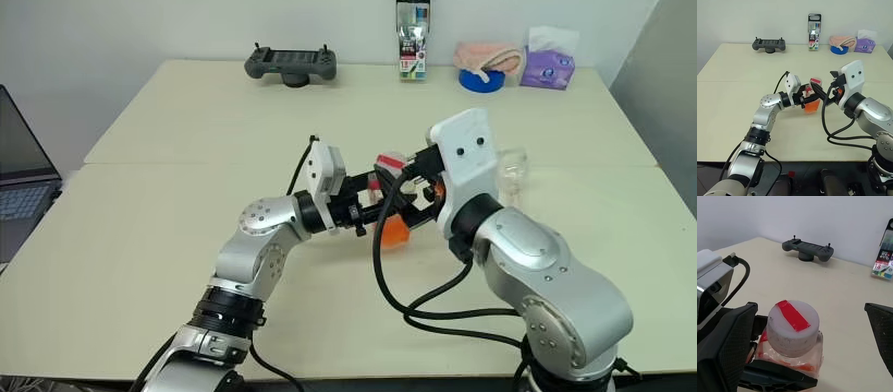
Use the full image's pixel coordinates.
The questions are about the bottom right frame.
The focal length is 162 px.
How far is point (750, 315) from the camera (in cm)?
9.1
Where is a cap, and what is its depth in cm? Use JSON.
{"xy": [793, 325], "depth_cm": 10.8}
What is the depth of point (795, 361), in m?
0.116
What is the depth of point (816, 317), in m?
0.114
